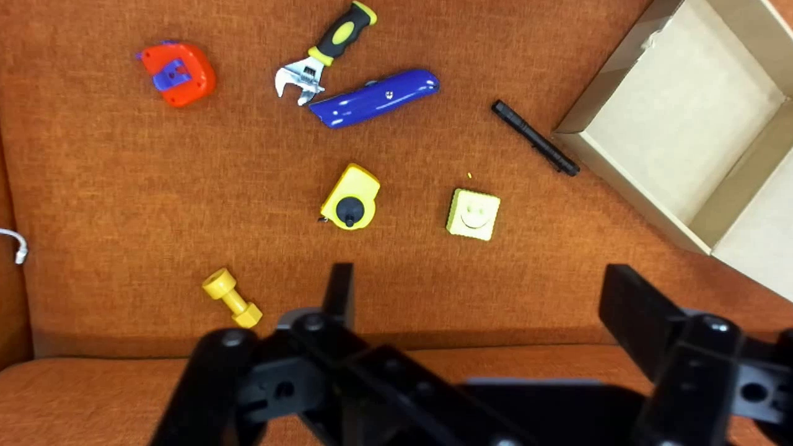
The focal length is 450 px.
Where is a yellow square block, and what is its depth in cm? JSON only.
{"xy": [473, 214], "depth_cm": 51.2}
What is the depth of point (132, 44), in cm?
43.5
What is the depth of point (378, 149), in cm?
49.9
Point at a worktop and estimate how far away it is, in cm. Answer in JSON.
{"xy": [123, 204], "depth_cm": 46.0}
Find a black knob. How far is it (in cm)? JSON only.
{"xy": [350, 210], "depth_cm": 47.2}
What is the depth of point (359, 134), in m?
0.493
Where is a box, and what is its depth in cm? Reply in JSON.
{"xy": [687, 111], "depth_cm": 55.2}
